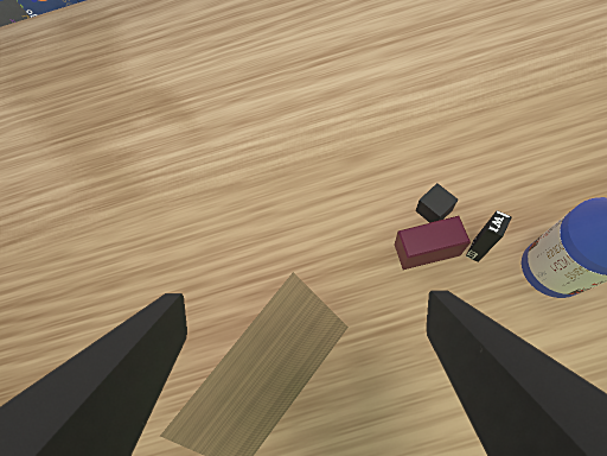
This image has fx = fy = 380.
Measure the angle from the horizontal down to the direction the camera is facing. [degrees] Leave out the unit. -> 66
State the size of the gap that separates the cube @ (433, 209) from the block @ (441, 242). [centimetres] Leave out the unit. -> 0.8
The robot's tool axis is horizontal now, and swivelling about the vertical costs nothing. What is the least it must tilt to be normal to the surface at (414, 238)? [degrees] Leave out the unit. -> 90
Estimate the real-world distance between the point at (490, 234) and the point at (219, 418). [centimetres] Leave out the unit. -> 25.4
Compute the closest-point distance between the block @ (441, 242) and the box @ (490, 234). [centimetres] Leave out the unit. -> 0.5
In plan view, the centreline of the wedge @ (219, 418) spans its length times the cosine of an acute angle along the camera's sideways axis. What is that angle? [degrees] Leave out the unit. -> 51
